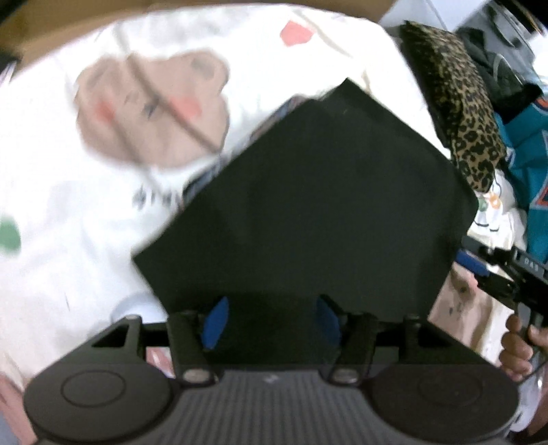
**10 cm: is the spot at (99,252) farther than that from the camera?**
yep

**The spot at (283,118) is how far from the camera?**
roughly 23.3 cm

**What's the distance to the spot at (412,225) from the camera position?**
roughly 25.0 cm

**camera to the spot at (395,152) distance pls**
roughly 26.2 cm

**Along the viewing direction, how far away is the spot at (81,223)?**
roughly 20.4 cm

